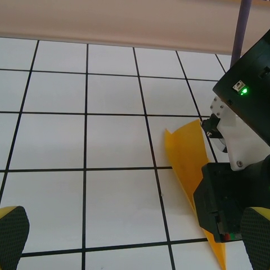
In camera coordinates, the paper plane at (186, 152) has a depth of 0.332 metres.
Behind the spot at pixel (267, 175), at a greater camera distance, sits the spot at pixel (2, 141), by 0.141 metres.
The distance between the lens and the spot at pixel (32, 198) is 0.267 metres.
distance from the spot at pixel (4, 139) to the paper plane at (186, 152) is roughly 0.262 metres
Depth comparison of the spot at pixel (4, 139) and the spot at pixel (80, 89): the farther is the spot at pixel (80, 89).
